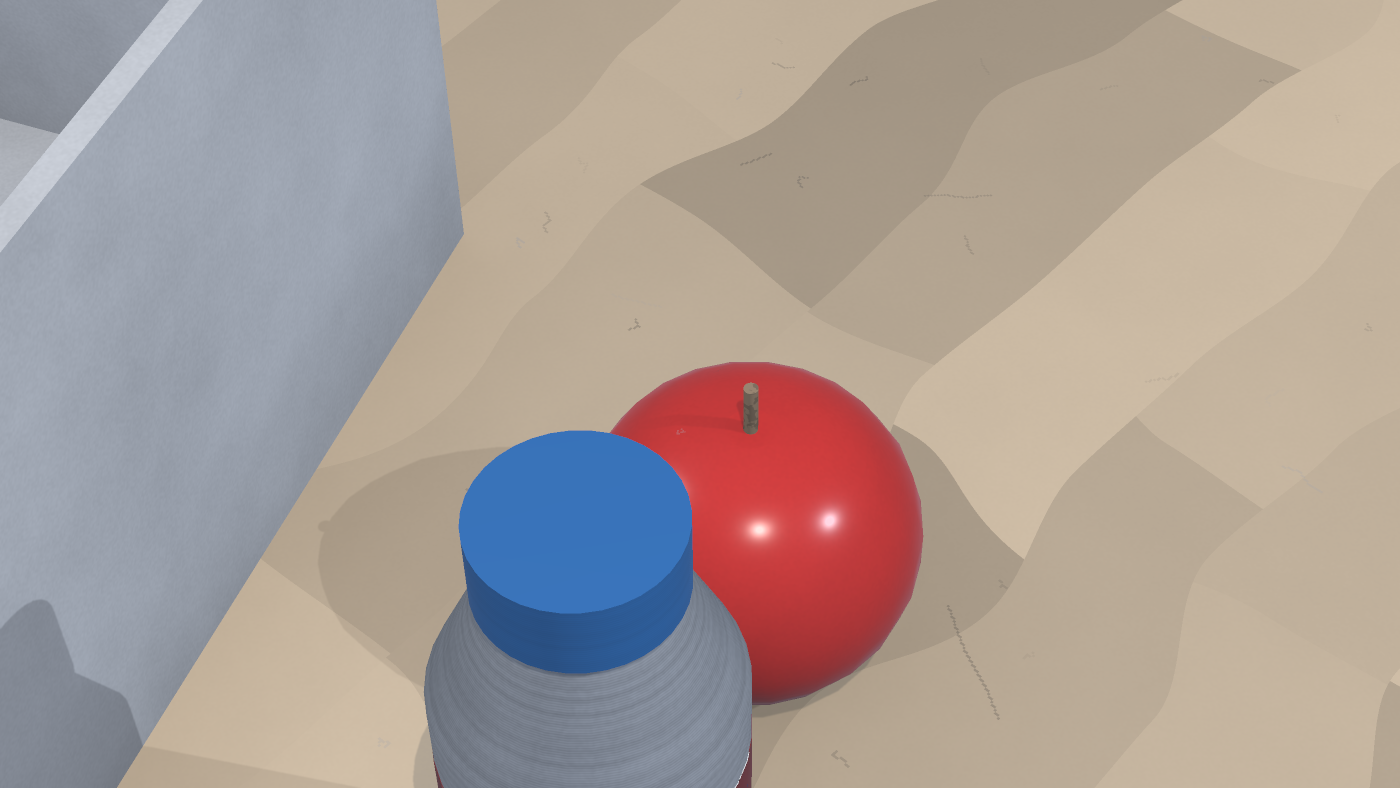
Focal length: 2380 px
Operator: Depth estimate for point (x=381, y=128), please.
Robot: 45 cm
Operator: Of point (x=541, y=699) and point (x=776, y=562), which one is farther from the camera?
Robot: point (x=776, y=562)
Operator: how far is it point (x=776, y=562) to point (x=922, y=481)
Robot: 8 cm
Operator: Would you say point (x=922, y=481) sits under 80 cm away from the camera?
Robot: yes
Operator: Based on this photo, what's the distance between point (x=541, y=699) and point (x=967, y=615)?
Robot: 15 cm
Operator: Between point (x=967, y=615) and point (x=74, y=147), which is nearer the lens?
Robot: point (x=74, y=147)
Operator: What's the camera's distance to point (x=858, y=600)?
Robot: 40 cm
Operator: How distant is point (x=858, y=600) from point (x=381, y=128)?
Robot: 13 cm
